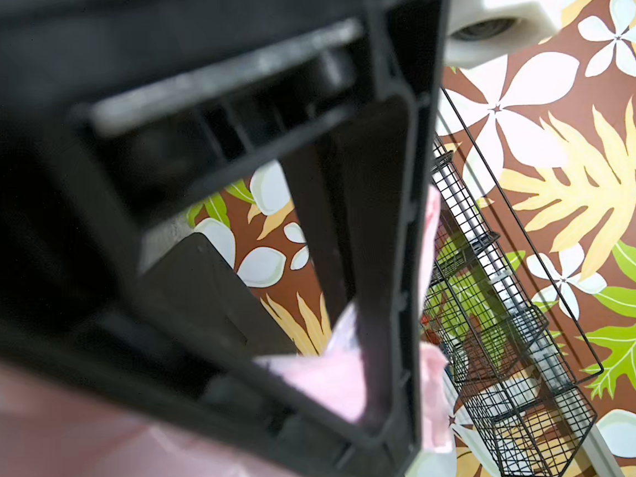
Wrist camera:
estimated depth of the spot at (316, 206): 7.2 cm
sensor-to-spot at (589, 422) distance: 47.5 cm
far object the spot at (499, 206) vs the spot at (416, 128): the spot at (499, 206)
the spot at (300, 324) depth value: 63.2 cm
